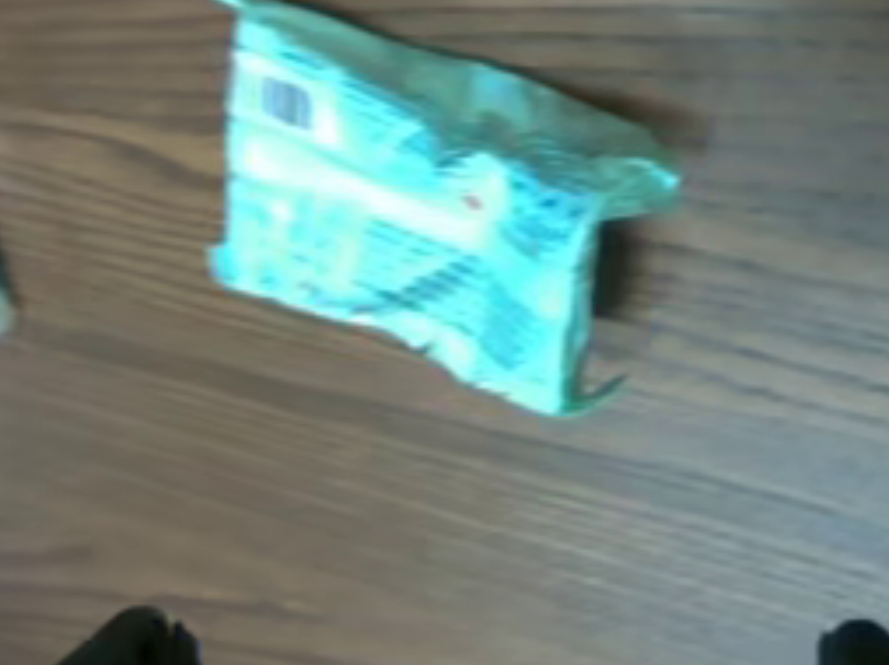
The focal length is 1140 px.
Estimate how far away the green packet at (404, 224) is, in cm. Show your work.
True size ~ 6.5 cm
Endpoints: (371, 326), (460, 57)
Apparent size = sqrt((460 - 371)**2 + (326 - 57)**2) = 283 px
Distance from the camera = focal length * true size / apparent size = 1140 * 6.5 / 283 = 26.2 cm
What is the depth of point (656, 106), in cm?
25.3
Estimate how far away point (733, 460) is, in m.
0.28
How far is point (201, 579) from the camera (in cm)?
38.2
